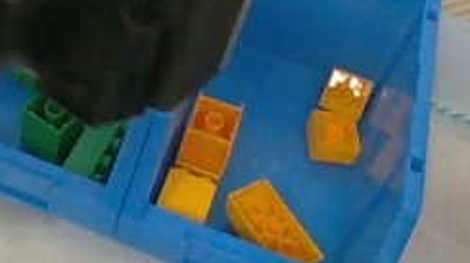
To line the orange lego at [334, 143] up horizontally with the green lego at [48, 125] in the image, which way should it slide, right or left?
=> left
In which direction, leftward or rightward from the camera, would a sideways sweep of the green lego at [48, 125] bring it into contact with the orange lego at [334, 143]?
=> rightward
Which way should the blue plastic three-compartment bin at [327, 10] slide to get farther from the centre of the photo, left or right?
=> right
